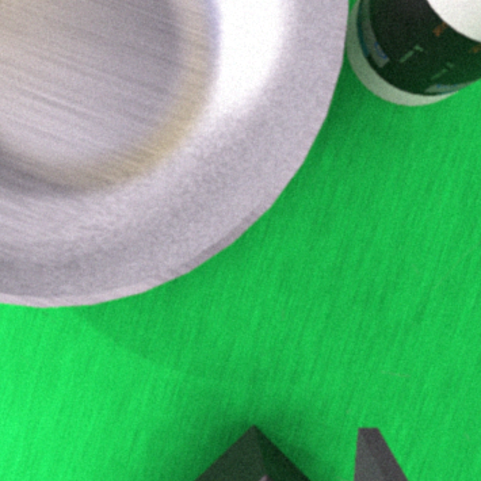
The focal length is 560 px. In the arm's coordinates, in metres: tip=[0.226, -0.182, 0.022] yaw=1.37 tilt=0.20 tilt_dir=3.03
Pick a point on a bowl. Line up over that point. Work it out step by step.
Bowl: at (71, 132)
Where the gripper would land: (179, 356)
Offset right in the image: about -0.040 m
Offset up in the image: about 0.084 m
Image right, in the arm's axes = (cos(yaw), sin(yaw)) = (cos(1.37), sin(1.37)) = (0.199, 0.980)
Image up, in the arm's axes = (-sin(yaw), cos(yaw)) = (-0.980, 0.199)
Move = offset right * image right + offset up * image up = -0.040 * (0.199, 0.980) + 0.084 * (-0.980, 0.199) = (-0.090, -0.022) m
Goal = tip + move = (0.226, -0.182) + (-0.090, -0.022) = (0.136, -0.204) m
Distance to move = sqrt((-0.090)^2 + (-0.022)^2) = 0.093 m
Lined up to begin with (within 0.02 m)? 0.093 >= 0.02, so no
